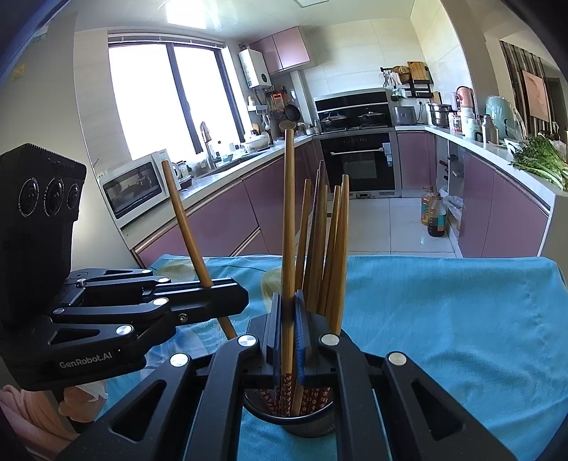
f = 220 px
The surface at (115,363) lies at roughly 2.2 inches from the camera.
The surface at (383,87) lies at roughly 74.3 inches from the camera.
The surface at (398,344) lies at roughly 8.0 inches from the camera.
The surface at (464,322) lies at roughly 7.3 inches from the camera.
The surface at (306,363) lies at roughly 2.7 inches from the camera.
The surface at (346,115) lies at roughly 81.7 inches from the camera.
